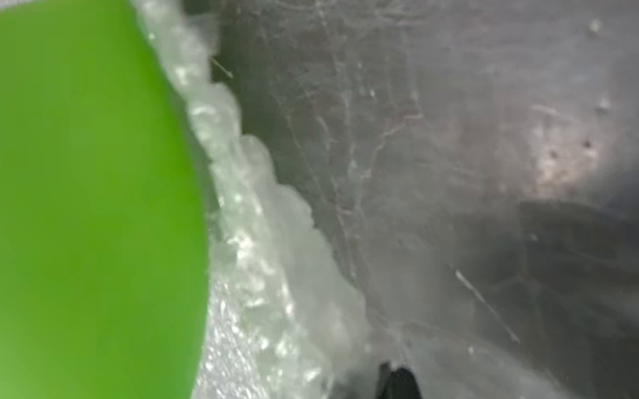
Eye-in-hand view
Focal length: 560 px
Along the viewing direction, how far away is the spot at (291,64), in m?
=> 0.117 metres
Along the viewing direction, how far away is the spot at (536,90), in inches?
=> 3.0 inches
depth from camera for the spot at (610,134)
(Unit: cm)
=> 7.1 centimetres
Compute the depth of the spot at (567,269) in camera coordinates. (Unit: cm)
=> 8.6 centimetres
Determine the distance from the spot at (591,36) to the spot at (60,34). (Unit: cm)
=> 9.5 centimetres
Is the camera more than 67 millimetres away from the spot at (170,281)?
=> Yes
